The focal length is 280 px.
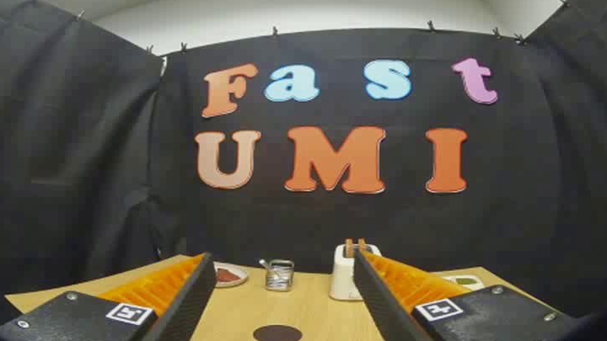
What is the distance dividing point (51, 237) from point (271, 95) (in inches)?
44.70

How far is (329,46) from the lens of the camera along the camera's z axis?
3.552 ft

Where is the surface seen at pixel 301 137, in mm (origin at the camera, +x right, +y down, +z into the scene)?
(-7, -147, 1075)

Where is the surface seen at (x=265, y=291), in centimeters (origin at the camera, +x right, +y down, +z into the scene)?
(-10.9, 44.3, 79.2)

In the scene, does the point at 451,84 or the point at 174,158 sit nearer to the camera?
the point at 451,84

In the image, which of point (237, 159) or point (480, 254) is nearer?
point (480, 254)

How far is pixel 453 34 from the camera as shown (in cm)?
94.7

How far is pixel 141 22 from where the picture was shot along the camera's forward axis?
151.7 centimetres

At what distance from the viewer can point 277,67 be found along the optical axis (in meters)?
1.130

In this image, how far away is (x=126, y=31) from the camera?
1.542 m

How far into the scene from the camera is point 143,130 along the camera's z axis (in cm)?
117.7

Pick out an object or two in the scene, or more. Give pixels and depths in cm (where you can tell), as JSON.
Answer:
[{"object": "pale dish", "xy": [467, 282]}, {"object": "shiny metal holder", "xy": [279, 274], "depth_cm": 78.3}, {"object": "white toaster", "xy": [346, 273], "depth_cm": 65.3}, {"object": "small plate", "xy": [230, 274], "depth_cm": 87.5}, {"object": "dark round coaster", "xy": [277, 333], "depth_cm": 52.5}]

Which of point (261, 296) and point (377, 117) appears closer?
point (261, 296)

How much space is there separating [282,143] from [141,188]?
71.7cm

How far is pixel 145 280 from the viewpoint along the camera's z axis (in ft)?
0.311

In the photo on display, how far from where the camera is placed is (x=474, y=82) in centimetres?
91.9

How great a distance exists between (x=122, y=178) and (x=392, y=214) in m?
1.154

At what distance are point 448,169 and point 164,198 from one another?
1230 millimetres
